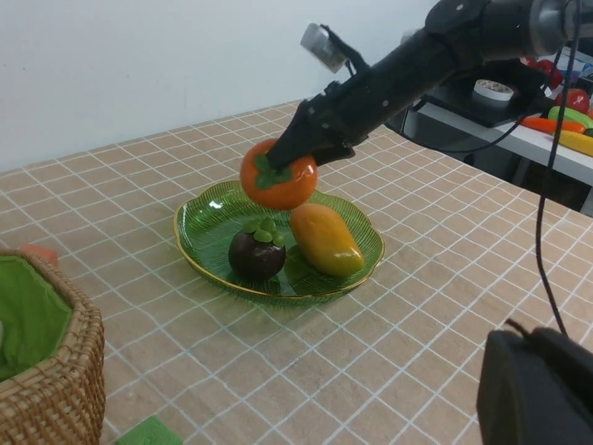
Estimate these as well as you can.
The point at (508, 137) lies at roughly 4.0 ft from the camera.
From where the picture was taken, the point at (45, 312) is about 1.4 ft away.
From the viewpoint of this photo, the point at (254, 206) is 2.4 ft away.
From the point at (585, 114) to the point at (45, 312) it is 4.1 ft.
